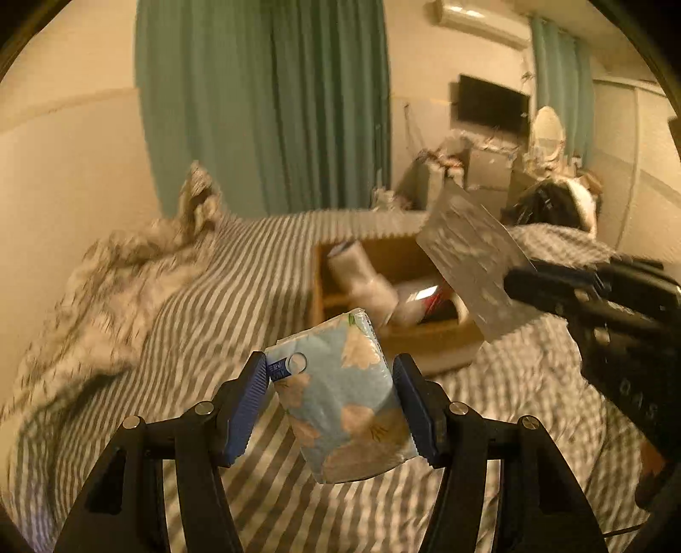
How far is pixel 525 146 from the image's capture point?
1580mm

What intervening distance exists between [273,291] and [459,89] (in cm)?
222.2

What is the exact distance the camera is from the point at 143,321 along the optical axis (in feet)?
1.219

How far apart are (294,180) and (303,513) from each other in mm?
2338

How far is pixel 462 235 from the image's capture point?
5.35 inches

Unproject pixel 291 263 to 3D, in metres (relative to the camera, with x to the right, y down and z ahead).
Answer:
(-0.078, -0.057, 0.529)

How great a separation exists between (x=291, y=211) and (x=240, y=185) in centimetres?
109.7

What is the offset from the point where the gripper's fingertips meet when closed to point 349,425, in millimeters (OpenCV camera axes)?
(8, 19, -35)

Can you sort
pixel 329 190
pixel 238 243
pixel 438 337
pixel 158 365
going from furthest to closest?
pixel 329 190, pixel 238 243, pixel 158 365, pixel 438 337

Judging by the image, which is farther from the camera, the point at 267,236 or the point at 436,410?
the point at 267,236

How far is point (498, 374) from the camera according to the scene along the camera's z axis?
0.955 feet

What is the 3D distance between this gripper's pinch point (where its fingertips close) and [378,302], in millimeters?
230

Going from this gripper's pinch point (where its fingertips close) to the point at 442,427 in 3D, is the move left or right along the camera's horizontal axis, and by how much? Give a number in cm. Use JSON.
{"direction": "right", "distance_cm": 3.5}

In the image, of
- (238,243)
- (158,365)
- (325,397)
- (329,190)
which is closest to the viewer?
(325,397)

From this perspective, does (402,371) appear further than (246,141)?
No

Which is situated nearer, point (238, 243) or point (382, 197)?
point (238, 243)

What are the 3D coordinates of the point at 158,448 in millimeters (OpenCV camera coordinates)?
(-53, 48, 56)

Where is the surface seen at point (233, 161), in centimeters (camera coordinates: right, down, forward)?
(-50.1, -67.5, 117.6)

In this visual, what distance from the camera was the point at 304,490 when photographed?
7.06 inches

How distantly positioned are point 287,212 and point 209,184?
1849mm

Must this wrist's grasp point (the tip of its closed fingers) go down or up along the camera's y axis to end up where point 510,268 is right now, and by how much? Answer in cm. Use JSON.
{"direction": "up", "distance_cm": 4.7}

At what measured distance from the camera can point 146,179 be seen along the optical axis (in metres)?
0.577

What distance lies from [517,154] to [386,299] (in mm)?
2357

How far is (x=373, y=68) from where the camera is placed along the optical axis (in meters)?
1.542

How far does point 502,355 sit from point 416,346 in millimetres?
167

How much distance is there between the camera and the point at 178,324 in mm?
361

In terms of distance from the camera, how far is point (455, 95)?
5.008 feet
